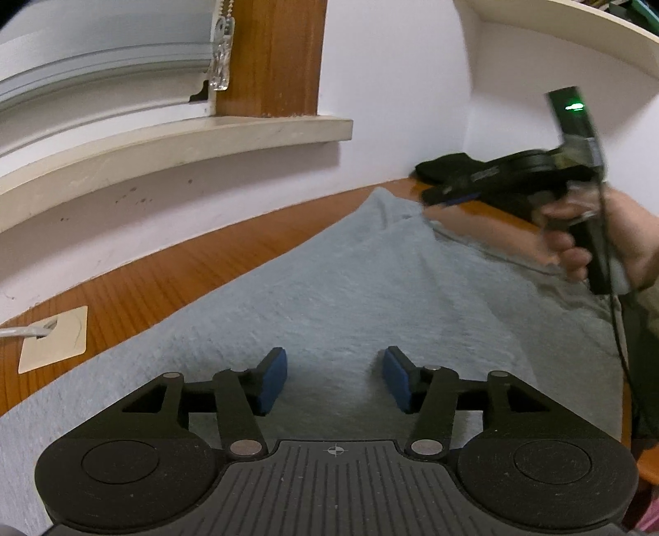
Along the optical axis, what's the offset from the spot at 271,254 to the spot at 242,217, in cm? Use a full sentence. How much farther the spot at 242,217 is than the spot at 271,254 from the camera: 5.2 cm.
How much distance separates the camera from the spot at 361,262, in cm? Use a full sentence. Judging by eye, the spot at 361,262 is 24.9 cm from the camera.
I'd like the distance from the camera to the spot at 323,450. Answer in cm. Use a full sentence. The depth at the spot at 323,450 is 6.2 cm.
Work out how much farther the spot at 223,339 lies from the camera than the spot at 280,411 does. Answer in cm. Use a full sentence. Relative to the camera, the spot at 223,339 is deeper than the spot at 280,411 by 3.6 cm.
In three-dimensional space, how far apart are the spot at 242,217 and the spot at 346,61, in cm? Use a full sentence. The actual distance between the spot at 242,217 and the spot at 346,61 is close to 24.8 cm.
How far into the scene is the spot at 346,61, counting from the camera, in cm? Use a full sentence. The z-distance from the camera to the spot at 346,61 is 33.0 cm.
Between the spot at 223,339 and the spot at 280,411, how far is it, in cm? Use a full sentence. The straight-line distance between the spot at 280,411 and the spot at 223,339 is 5.8 cm.
